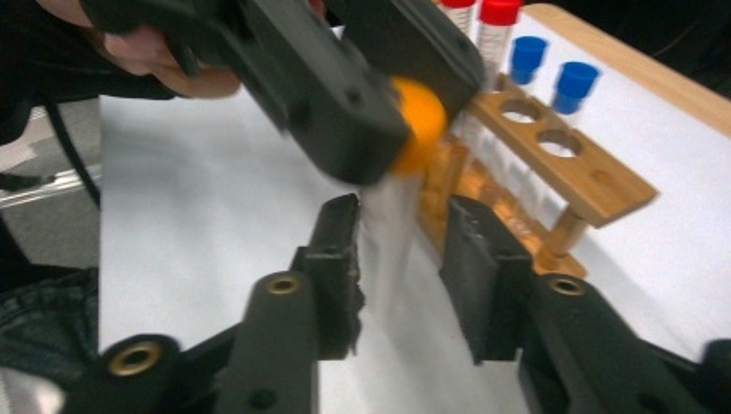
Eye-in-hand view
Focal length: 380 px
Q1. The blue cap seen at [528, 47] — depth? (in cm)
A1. It's about 18.1 centimeters away.

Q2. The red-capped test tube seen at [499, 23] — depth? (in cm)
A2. It's about 19.3 centimeters away.

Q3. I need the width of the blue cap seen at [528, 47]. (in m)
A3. Looks like 0.014 meters.

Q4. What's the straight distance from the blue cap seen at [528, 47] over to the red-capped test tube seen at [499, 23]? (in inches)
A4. I get 0.9 inches.

